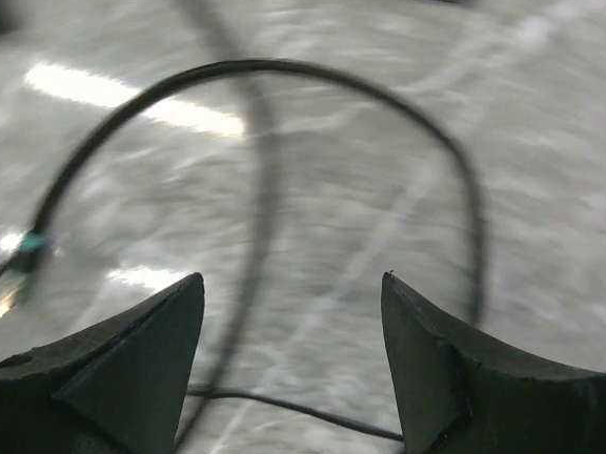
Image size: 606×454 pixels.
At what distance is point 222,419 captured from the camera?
0.247 m

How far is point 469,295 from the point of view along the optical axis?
0.779 feet

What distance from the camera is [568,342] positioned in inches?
9.50

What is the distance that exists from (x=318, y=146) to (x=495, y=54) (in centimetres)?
10.8

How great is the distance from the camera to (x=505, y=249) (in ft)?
0.768

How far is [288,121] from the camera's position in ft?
0.738

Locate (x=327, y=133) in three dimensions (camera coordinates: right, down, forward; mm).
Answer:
(14, -51, 226)

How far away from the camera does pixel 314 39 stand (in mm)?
219

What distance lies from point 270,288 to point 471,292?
0.116 m

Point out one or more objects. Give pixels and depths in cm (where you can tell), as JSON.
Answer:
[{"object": "black cable", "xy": [284, 67]}, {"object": "plug", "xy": [16, 264], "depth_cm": 23.5}]

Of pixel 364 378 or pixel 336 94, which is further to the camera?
pixel 364 378

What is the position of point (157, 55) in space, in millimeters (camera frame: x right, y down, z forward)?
(-77, -91, 220)

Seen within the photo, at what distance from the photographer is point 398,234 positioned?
0.233m

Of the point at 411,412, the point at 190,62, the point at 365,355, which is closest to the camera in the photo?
the point at 411,412

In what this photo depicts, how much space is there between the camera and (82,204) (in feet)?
0.757

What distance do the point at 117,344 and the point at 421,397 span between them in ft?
0.219

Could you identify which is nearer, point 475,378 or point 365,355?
point 475,378

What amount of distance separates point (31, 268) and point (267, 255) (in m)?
0.134
